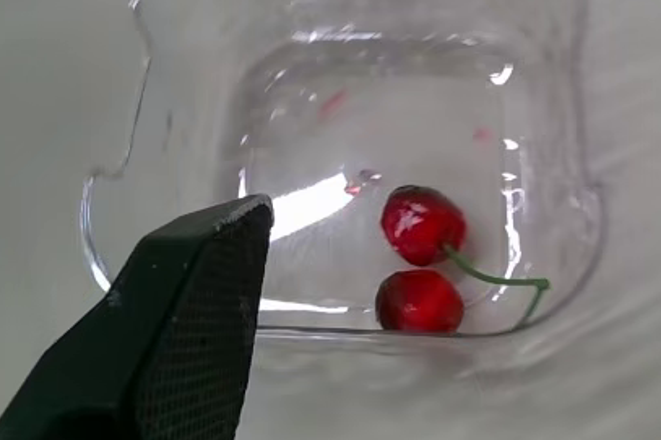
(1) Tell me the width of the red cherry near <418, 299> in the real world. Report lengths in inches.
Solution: 0.8 in.
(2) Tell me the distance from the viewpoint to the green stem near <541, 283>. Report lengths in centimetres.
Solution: 23.7 cm.
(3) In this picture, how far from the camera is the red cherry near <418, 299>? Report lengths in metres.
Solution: 0.205 m.
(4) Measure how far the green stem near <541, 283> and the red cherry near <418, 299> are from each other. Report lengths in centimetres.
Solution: 5.6 cm.
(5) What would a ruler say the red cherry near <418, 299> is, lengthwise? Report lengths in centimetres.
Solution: 2.9 cm.
